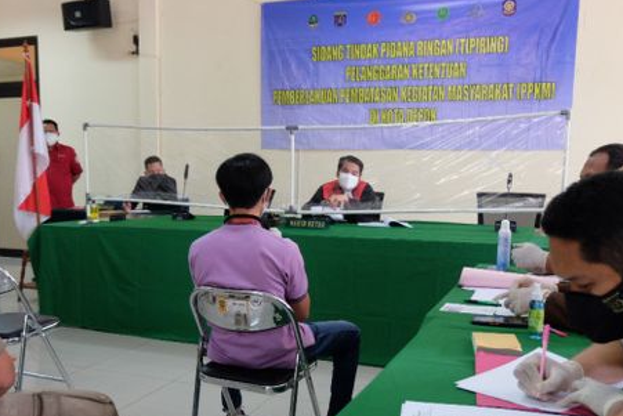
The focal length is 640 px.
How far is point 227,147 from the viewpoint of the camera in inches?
230

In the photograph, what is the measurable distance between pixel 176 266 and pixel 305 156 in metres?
2.31

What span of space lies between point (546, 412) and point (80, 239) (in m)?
3.40

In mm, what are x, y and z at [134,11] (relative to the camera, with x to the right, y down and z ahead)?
(-1721, -1895, 6207)

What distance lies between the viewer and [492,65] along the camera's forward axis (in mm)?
5209

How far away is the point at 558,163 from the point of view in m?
5.10

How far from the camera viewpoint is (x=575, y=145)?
5.10 meters

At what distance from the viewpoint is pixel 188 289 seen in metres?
3.70

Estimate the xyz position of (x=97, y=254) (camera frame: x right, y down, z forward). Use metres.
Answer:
(-1.35, 0.29, 3.91)

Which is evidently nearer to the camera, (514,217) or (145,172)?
(514,217)

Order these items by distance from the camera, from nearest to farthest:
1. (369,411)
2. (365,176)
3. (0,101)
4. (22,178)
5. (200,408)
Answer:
(369,411) → (200,408) → (22,178) → (365,176) → (0,101)

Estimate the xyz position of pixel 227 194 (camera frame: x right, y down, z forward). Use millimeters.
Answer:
(-287, -46, 2152)

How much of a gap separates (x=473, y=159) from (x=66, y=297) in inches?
129

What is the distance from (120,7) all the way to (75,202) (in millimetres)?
1986

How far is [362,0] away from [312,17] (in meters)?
0.44

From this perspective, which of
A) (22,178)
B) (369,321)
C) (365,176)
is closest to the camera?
(369,321)

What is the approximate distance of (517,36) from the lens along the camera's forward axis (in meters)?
5.13

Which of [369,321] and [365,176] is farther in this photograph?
[365,176]

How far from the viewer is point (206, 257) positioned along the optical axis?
6.87ft

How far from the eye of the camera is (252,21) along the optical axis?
19.0ft

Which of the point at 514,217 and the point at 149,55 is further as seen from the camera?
the point at 149,55

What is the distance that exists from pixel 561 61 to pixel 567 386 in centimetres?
437

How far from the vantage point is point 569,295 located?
1057mm
